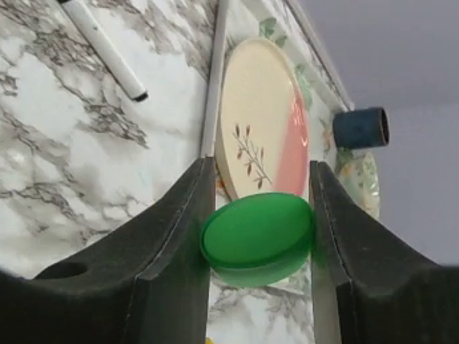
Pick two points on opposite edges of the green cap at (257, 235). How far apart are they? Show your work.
True size ≈ 2.1 cm
Edge pixels: (257, 194), (257, 286)
Size in the image = 286 - 194 = 92 px
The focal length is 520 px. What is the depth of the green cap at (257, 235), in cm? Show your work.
Distance from the camera = focal length * true size / size in the image = 520 * 2.1 / 92 = 11.9 cm
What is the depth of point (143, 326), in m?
0.065
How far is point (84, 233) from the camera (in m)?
0.333
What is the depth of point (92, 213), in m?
0.342
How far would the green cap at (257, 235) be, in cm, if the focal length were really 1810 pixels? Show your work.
Distance from the camera = focal length * true size / size in the image = 1810 * 2.1 / 92 = 41.3 cm
